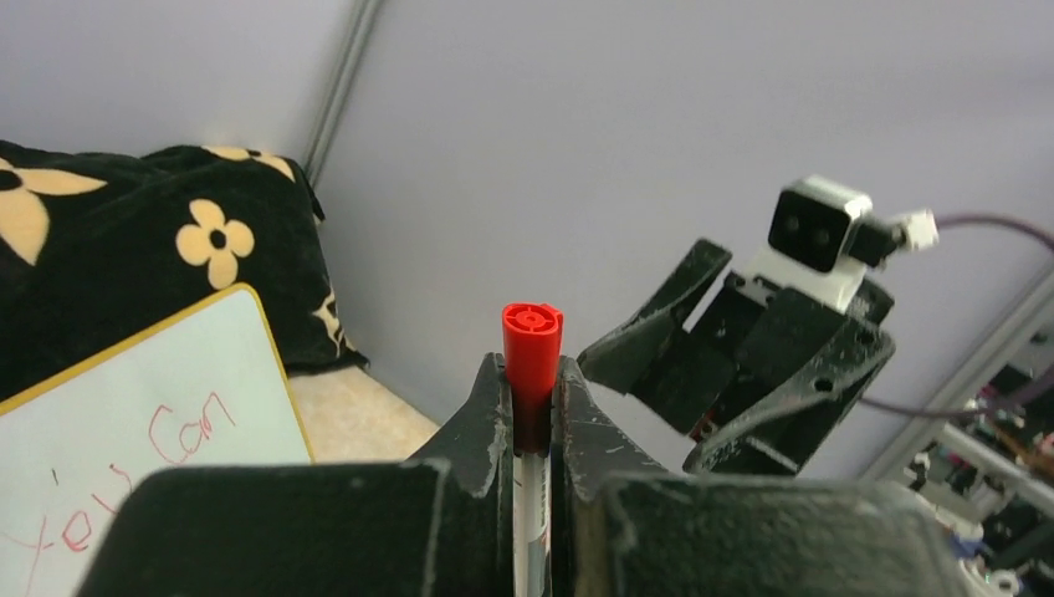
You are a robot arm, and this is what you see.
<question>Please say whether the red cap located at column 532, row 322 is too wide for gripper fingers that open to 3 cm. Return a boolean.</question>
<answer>false</answer>
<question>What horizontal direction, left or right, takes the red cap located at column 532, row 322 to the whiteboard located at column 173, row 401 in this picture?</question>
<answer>left</answer>
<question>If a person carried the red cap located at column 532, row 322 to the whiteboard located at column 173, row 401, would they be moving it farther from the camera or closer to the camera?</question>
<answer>farther</answer>
